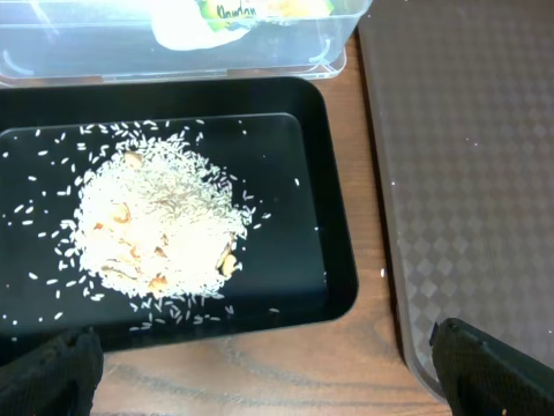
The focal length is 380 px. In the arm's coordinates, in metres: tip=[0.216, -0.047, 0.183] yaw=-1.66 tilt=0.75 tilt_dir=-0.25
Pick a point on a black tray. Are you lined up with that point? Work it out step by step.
Black tray: at (262, 126)
Spot straight below the gripper: (226, 327)
Error right in the image ≈ 0.027 m
Error up in the image ≈ 0.165 m
Image right, in the arm's axes = (cos(yaw), sin(yaw)) = (cos(-1.66), sin(-1.66)) = (-0.089, -0.996)
Image up, in the arm's axes = (-sin(yaw), cos(yaw)) = (0.996, -0.089)
Move = error right × image right + error up × image up = 0.027 × (-0.089, -0.996) + 0.165 × (0.996, -0.089) = (0.162, -0.042) m
New position = tip + move = (0.216, -0.047) + (0.162, -0.042) = (0.378, -0.089) m
Distance to move = √(0.162² + (-0.042)²) = 0.167 m
Lined up (within 0.02 m)? 0.167 ≥ 0.02, so no
